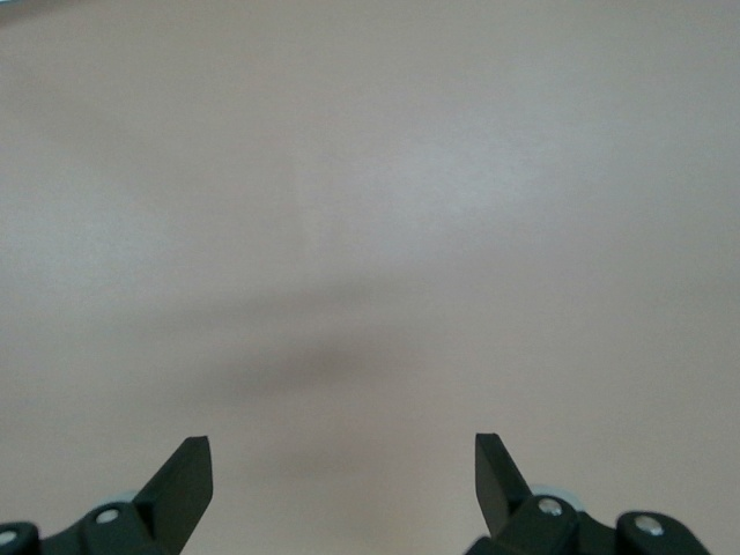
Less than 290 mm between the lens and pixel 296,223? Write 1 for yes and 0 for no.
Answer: 0
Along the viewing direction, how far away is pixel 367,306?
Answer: 599 mm.
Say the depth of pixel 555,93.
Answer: 551 mm.
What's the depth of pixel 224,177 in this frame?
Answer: 589 mm.
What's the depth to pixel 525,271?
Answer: 581 mm.
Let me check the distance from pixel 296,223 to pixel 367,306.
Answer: 144 mm.
